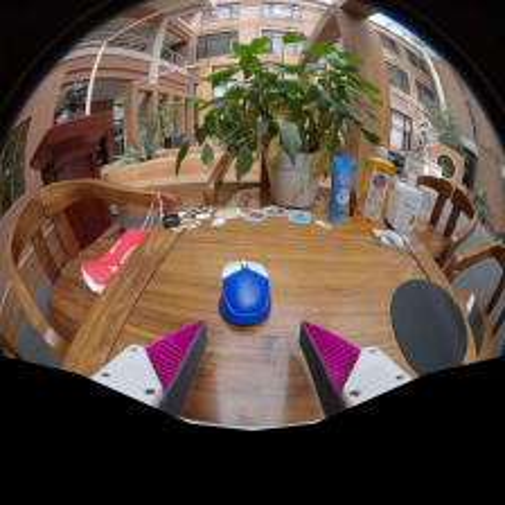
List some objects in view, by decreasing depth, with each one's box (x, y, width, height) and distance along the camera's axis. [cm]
- wooden chair: [205, 149, 151, 67]; 105.4 cm
- sticker: [264, 205, 25, 11]; 48.5 cm
- sticker: [216, 207, 27, 12]; 47.1 cm
- sticker: [289, 210, 22, 13]; 46.7 cm
- sticker: [246, 210, 20, 11]; 46.5 cm
- red paper bag: [81, 228, 70, 65]; 42.9 cm
- orange liquid bottle: [354, 142, 43, 88]; 39.9 cm
- white plastic bottle: [386, 174, 36, 58]; 37.2 cm
- blue tube: [329, 156, 27, 67]; 36.8 cm
- blue computer mouse: [219, 262, 52, 63]; 21.8 cm

